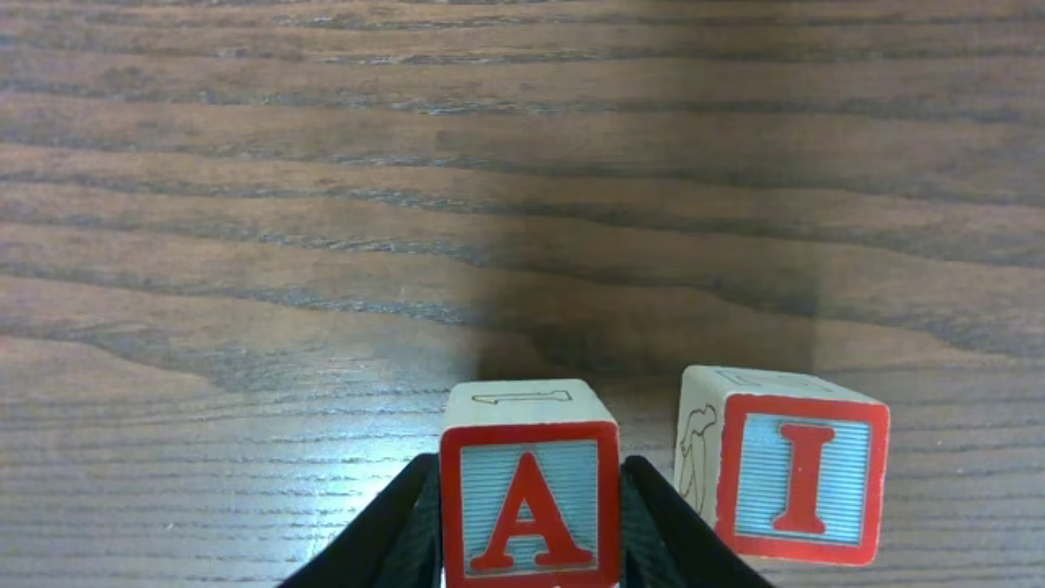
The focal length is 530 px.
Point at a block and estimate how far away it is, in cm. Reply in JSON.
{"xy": [528, 446], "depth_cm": 8.4}
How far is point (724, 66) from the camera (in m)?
0.123
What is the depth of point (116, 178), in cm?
13.1
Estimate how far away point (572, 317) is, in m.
0.126
